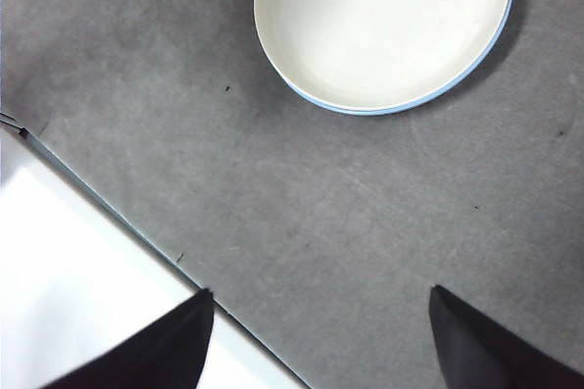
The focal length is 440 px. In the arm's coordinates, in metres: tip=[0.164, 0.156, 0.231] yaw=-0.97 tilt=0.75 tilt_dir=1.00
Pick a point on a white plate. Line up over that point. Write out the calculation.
White plate: pixel (366, 37)
Going straight down, the gripper lands at: (418, 324)
Offset right in the image ~ -0.028 m
Offset up in the image ~ 0.229 m
Image right, in the arm's axes = (cos(yaw), sin(yaw)) = (cos(-0.97), sin(-0.97)) = (0.565, -0.825)
Image up, in the arm's axes = (-sin(yaw), cos(yaw)) = (0.825, 0.565)
Move = offset right * image right + offset up * image up = -0.028 * (0.565, -0.825) + 0.229 * (0.825, 0.565) = (0.173, 0.152) m
Target = tip + move = (0.164, 0.156) + (0.173, 0.152) = (0.337, 0.308) m
Length of the move = sqrt(0.173**2 + 0.152**2) = 0.230 m
Already lined up (within 0.02 m)? 0.230 >= 0.02, so no
